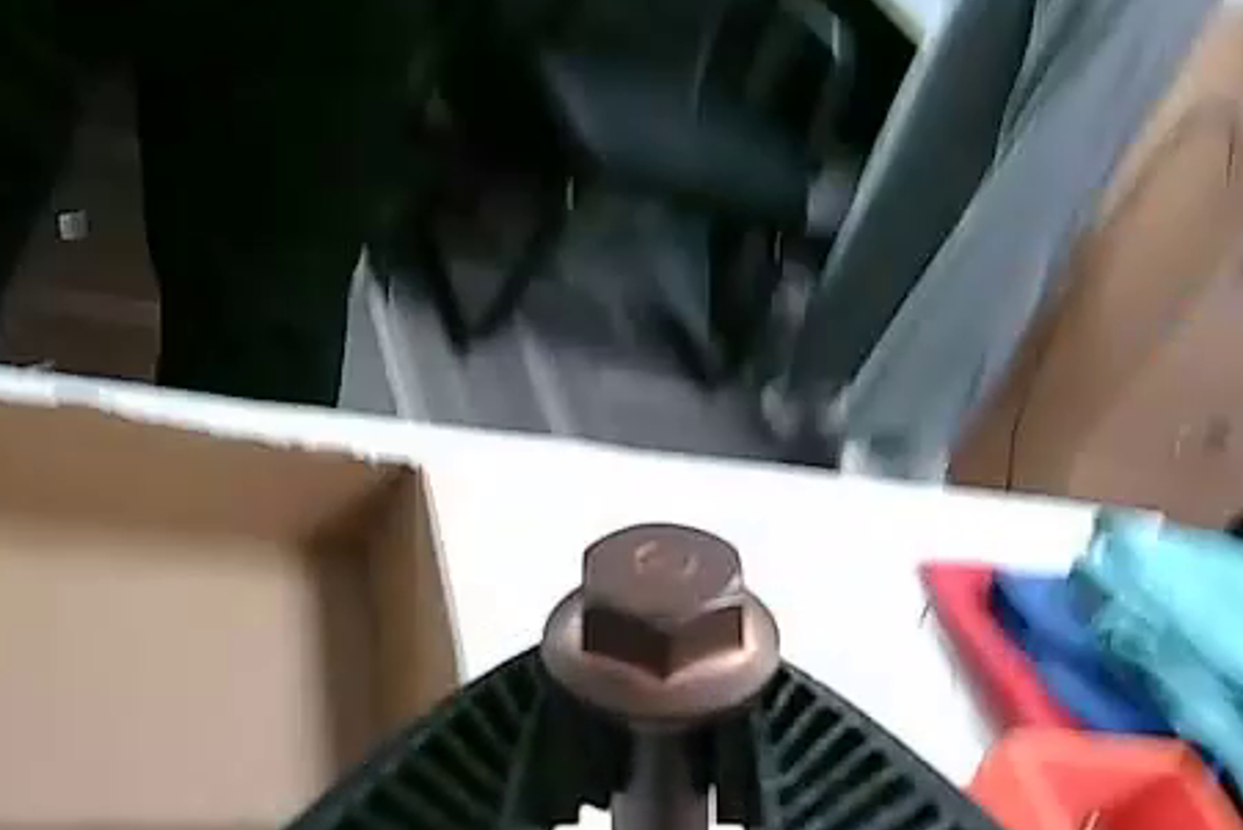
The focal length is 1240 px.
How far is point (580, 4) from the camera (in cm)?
173.9
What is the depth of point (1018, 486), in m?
1.889
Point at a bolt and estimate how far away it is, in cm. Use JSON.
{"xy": [657, 602], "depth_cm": 11.3}
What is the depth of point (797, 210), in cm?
176.6
